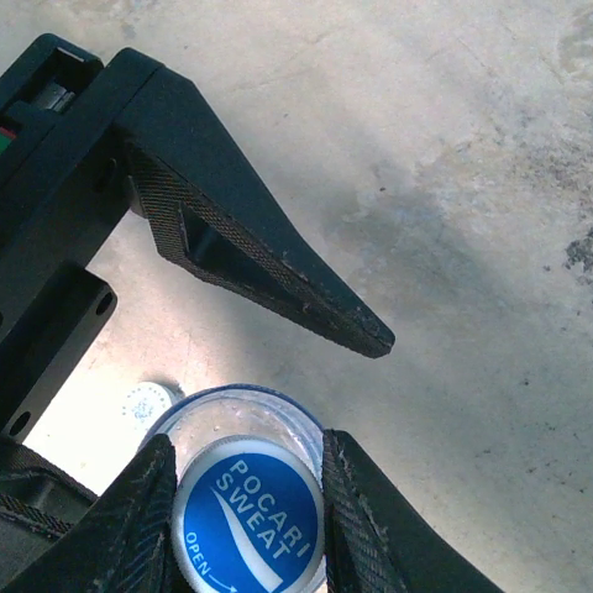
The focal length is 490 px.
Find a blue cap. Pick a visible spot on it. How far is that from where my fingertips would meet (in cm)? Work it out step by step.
Where the fingertips would meet: pixel (251, 458), depth ≈ 9.6 cm
Blue cap: pixel (247, 515), depth ≈ 8.6 cm
Forward = object depth − fingertip depth = 8.6 − 9.6 = -1.0 cm
Right of the fingertips ≈ -0.1 cm
Down from the fingertips ≈ 0.7 cm
Distance = √(forward² + right² + down²) = √((-1.0)² + (-0.1)² + 0.7²) = 1.2 cm
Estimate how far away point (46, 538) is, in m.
0.085
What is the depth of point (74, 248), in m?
0.116
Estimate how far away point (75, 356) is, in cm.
14.1
